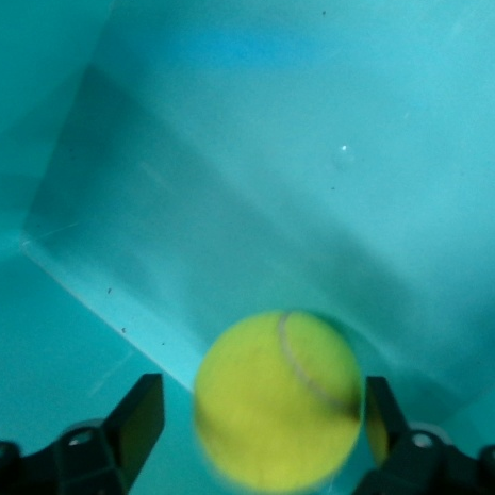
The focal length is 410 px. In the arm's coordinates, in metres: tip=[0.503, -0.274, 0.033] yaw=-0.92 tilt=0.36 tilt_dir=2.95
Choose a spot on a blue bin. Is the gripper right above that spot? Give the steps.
Blue bin: pixel (396, 162)
Going straight down, the gripper lands at: (267, 391)
Offset right in the picture ≈ 0.044 m
Offset up in the picture ≈ 0.087 m
Picture right, in the arm's axes = (cos(yaw), sin(yaw)) = (cos(-0.92), sin(-0.92)) = (0.606, -0.796)
Picture up, in the arm's axes = (-sin(yaw), cos(yaw)) = (0.796, 0.606)
Move = offset right · picture right + offset up · picture up = 0.044 · (0.606, -0.796) + 0.087 · (0.796, 0.606) = (0.096, 0.018) m
Goal = tip + move = (0.503, -0.274) + (0.096, 0.018) = (0.599, -0.256) m
Length of the move = √(0.096² + 0.018²) = 0.098 m
Lined up (within 0.02 m)? 0.098 ≥ 0.02, so no
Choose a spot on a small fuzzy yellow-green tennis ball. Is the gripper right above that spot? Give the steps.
Small fuzzy yellow-green tennis ball: pixel (278, 391)
Going straight down, the gripper lands at: (267, 391)
Offset right in the picture ≈ 0.009 m
Offset up in the picture ≈ 0.010 m
Picture right, in the arm's axes = (cos(yaw), sin(yaw)) = (cos(-0.92), sin(-0.92)) = (0.606, -0.796)
Picture up, in the arm's axes = (-sin(yaw), cos(yaw)) = (0.796, 0.606)
Move = offset right · picture right + offset up · picture up = 0.009 · (0.606, -0.796) + 0.010 · (0.796, 0.606) = (0.013, -0.001) m
Goal = tip + move = (0.503, -0.274) + (0.013, -0.001) = (0.516, -0.275) m
Length of the move = √(0.013² + (-0.001)²) = 0.013 m
Lined up (within 0.02 m)? 0.013 < 0.02, so yes
